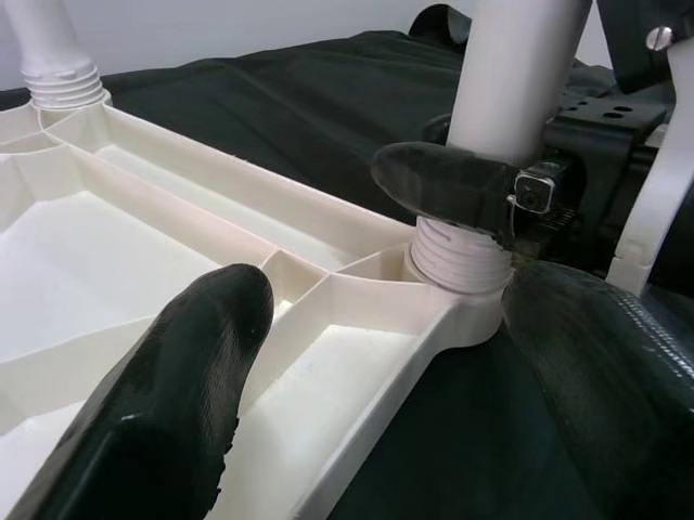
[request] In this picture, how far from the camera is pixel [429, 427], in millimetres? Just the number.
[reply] 174
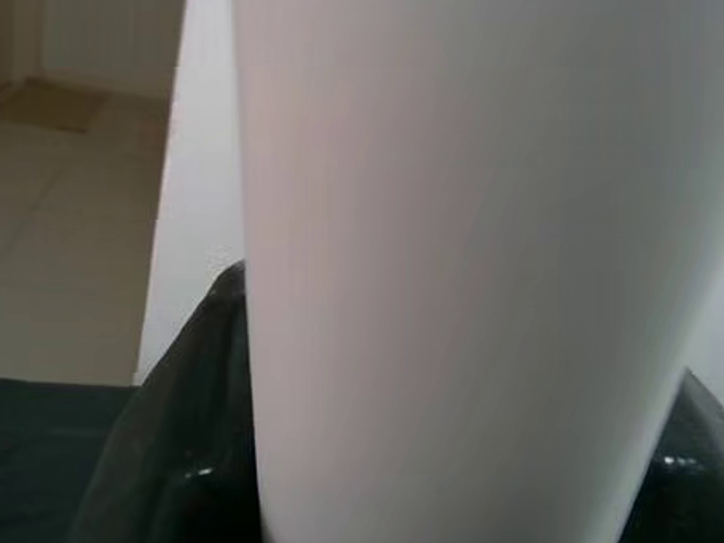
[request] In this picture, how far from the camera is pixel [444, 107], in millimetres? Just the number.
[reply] 49
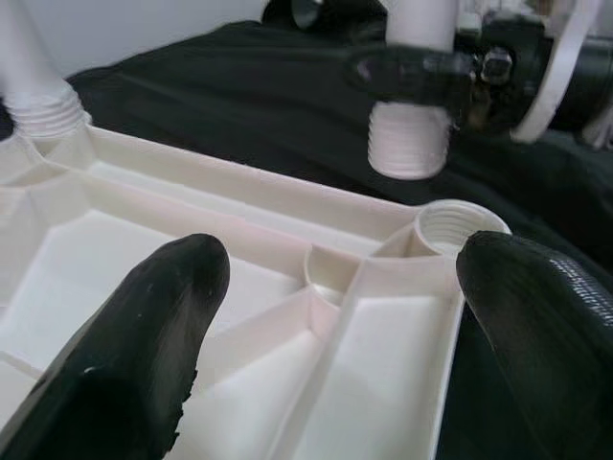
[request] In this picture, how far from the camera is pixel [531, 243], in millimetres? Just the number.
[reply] 83
